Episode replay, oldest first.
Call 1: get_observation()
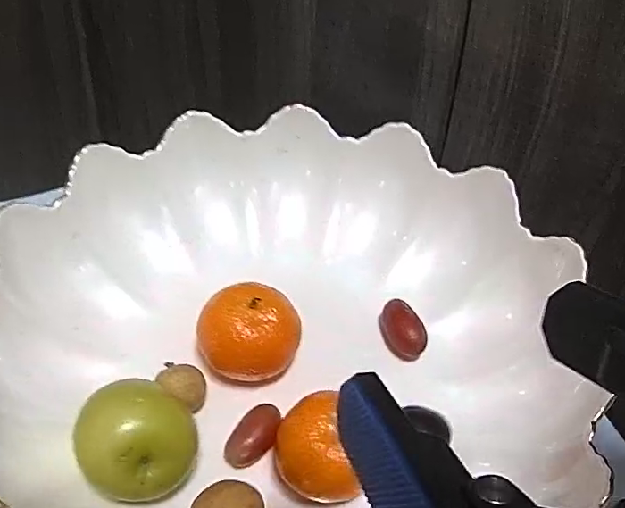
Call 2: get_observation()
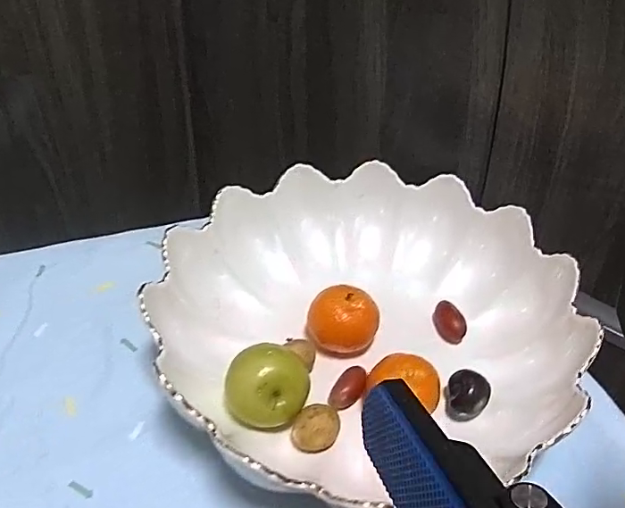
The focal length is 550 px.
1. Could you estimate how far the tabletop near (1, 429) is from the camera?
29.3 centimetres
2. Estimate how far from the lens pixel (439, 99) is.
49.0 centimetres
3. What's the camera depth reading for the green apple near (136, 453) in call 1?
18.1 centimetres
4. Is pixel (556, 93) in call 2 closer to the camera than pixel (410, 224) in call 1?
No
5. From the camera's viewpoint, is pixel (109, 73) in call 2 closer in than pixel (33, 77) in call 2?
No
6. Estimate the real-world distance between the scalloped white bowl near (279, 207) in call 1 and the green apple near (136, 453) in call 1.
17.3 centimetres
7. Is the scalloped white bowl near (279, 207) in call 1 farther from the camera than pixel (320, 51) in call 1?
No
